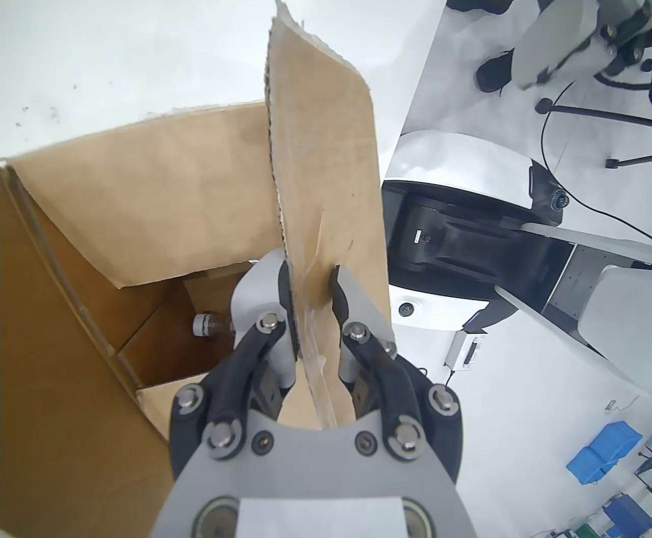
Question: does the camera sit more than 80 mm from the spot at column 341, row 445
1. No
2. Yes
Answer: 1. No

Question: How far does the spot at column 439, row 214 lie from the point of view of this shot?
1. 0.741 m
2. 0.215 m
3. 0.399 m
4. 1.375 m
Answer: 1. 0.741 m

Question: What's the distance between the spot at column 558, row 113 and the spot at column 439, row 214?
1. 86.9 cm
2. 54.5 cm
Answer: 1. 86.9 cm

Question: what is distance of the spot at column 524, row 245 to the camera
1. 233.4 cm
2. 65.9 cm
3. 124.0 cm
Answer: 2. 65.9 cm

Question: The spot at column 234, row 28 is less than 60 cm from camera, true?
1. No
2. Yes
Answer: 2. Yes

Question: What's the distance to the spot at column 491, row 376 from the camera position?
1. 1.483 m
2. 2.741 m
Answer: 1. 1.483 m

